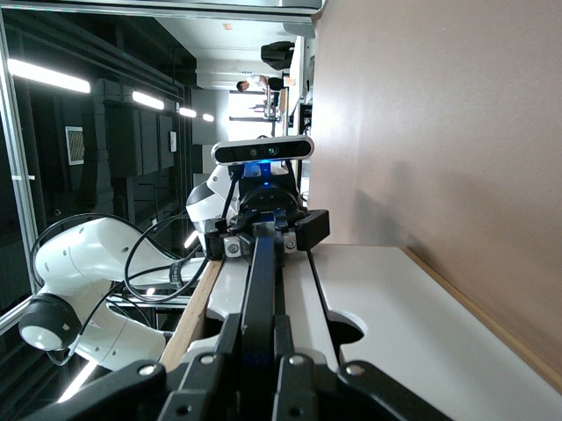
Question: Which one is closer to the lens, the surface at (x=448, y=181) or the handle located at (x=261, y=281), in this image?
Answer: the handle located at (x=261, y=281)

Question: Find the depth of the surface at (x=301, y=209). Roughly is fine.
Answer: 0.35 m

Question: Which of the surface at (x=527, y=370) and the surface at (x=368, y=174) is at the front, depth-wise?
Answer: the surface at (x=527, y=370)

